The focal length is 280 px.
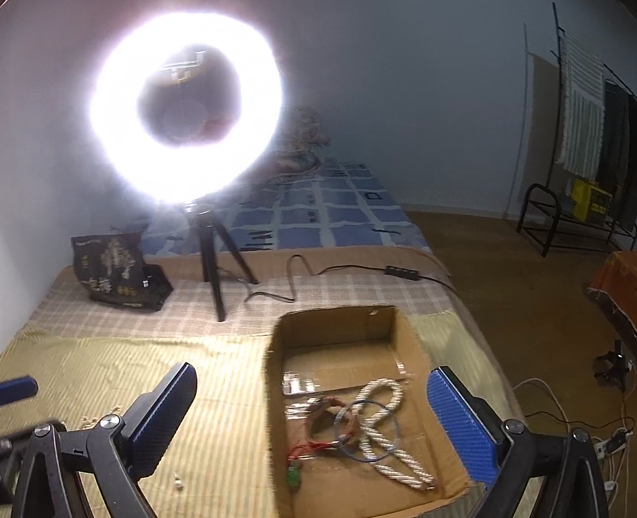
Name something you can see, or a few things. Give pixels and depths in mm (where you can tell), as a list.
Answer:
- reddish bracelet (321, 409)
- green pendant (293, 475): 213 mm

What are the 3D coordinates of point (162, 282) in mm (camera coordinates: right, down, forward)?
(-294, 40, 465)

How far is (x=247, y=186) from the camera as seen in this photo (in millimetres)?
1131

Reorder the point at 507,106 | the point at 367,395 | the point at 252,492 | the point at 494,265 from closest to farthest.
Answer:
the point at 252,492
the point at 367,395
the point at 494,265
the point at 507,106

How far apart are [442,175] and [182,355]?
5.848ft

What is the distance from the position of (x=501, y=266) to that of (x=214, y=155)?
54.67 inches

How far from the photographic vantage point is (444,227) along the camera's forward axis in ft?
5.181

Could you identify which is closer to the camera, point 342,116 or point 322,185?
point 322,185

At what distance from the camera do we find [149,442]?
61mm

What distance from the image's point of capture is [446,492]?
0.183 meters

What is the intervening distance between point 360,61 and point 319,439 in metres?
1.704

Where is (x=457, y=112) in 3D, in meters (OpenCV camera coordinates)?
(0.871, -0.938, 1.418)

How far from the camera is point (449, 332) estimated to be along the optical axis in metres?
0.387

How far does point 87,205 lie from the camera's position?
65.1 cm

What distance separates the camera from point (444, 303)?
17.98 inches

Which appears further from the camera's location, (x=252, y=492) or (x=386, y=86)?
(x=386, y=86)

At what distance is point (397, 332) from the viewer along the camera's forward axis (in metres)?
0.357

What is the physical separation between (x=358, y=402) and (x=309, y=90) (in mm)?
1580
